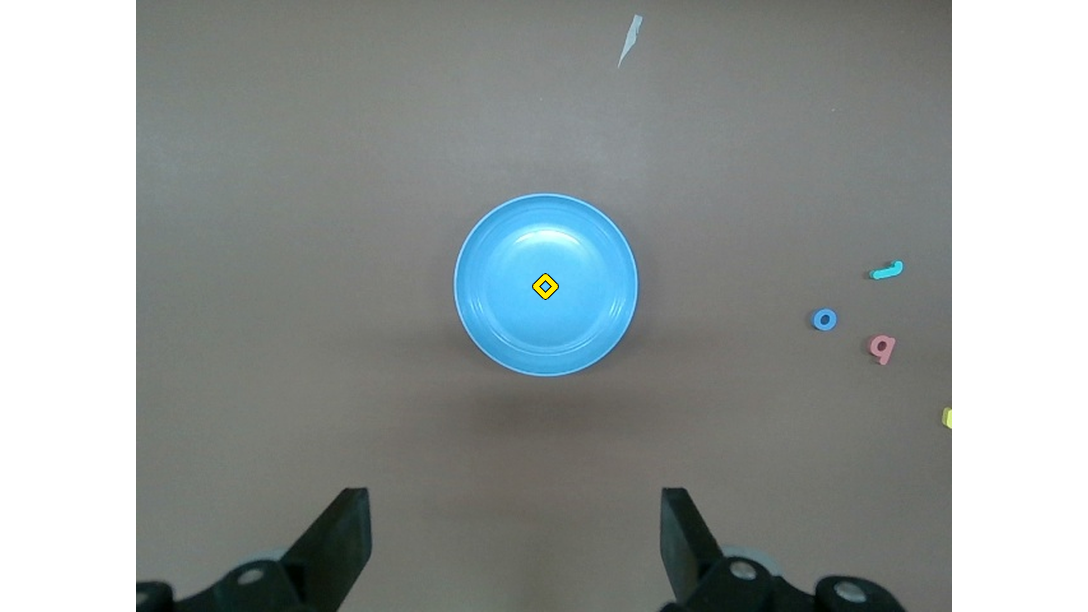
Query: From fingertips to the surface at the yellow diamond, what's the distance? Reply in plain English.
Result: Something like 39.5 centimeters.
